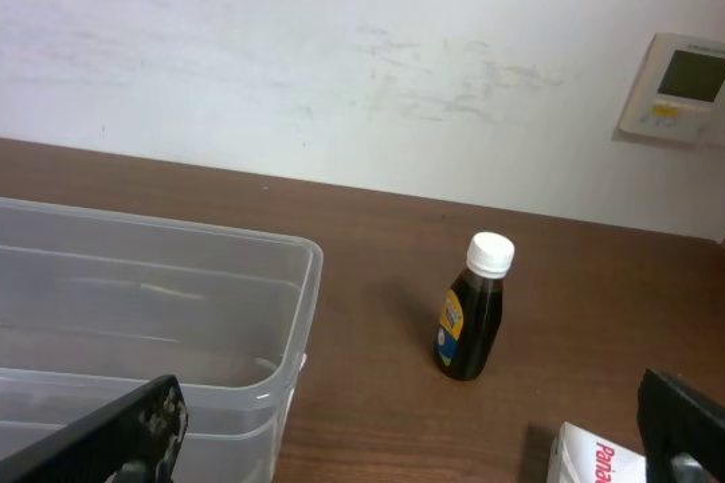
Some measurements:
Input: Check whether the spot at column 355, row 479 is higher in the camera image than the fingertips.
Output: no
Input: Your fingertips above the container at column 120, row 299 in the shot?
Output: no
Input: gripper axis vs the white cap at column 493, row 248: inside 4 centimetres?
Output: no
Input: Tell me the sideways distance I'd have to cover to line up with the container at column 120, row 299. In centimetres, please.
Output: 19.0 centimetres left
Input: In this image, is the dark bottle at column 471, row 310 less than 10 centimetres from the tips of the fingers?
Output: no
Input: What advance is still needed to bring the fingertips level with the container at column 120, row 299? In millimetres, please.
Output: 179 millimetres
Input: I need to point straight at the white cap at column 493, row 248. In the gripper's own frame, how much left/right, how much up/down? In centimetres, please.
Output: 6.5 centimetres right, then 5.6 centimetres down
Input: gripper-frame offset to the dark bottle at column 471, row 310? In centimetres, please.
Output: 5.3 centimetres right, then 10.3 centimetres down, then 18.9 centimetres forward
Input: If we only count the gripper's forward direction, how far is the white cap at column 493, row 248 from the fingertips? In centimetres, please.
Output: 19.4 centimetres
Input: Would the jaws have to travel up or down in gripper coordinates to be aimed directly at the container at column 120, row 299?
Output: down
